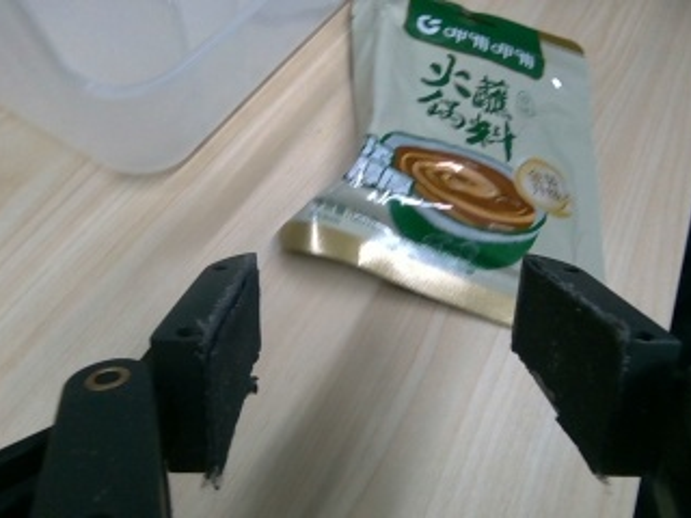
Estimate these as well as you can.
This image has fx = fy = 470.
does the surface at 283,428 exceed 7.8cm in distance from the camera Yes.
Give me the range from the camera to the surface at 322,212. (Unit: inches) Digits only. 6.4
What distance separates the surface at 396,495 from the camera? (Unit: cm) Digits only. 14.1
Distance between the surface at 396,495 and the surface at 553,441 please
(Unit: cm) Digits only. 5.7
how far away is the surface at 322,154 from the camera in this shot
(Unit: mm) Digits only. 196
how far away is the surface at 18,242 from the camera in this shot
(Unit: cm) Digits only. 16.0
